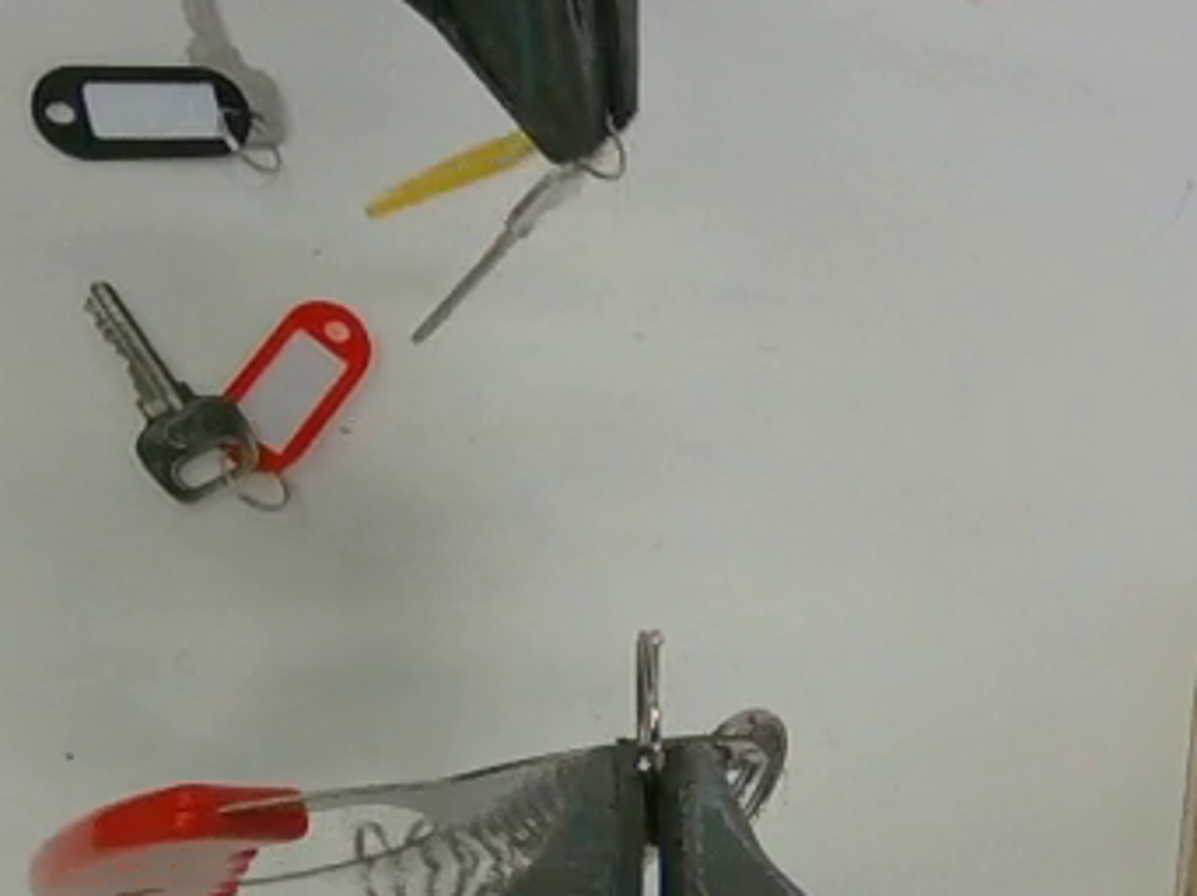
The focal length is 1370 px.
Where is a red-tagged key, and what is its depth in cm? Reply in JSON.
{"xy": [313, 358], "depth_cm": 32.1}
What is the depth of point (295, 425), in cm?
31.6
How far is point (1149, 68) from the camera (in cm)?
53.7
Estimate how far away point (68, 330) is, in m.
0.295
